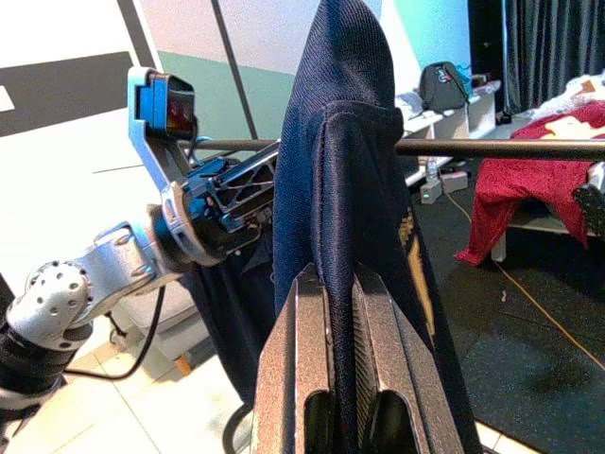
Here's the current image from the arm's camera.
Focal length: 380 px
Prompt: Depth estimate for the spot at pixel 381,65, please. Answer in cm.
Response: 13.7cm

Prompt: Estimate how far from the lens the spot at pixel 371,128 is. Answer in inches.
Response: 4.8in

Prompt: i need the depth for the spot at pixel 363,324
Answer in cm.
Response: 7.8cm

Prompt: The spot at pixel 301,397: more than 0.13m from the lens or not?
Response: No

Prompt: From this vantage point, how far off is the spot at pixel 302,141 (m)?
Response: 0.120m

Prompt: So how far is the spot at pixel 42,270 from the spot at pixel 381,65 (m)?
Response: 0.276m

